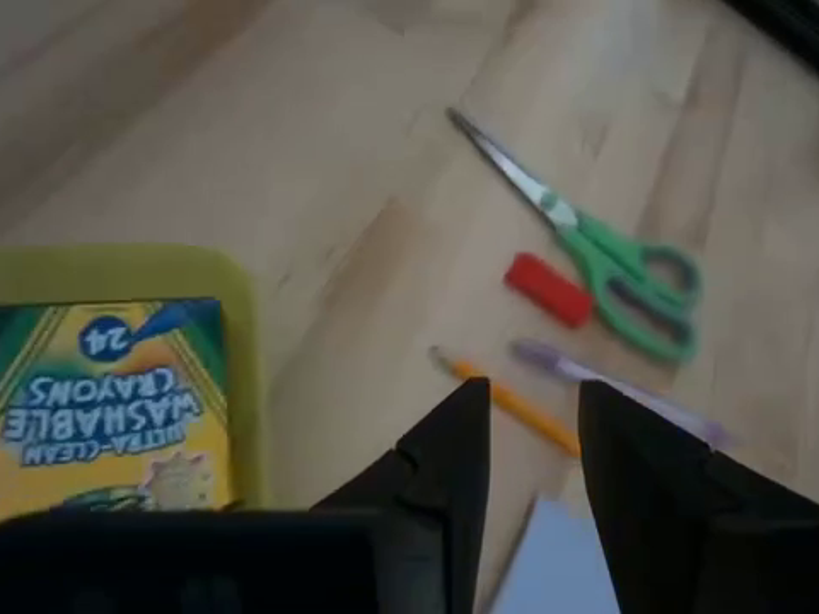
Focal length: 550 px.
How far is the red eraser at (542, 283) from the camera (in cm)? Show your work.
Actual size ≈ 4.9 cm
Endpoints: (513, 263), (587, 315)
Apparent size = √((587 − 513)² + (315 − 263)²) = 90 px
Depth = focal length × actual size ÷ apparent size = 550 × 4.9 ÷ 90 = 29.9 cm
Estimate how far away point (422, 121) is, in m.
0.308
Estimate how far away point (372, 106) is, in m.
0.299
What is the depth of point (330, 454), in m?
0.226
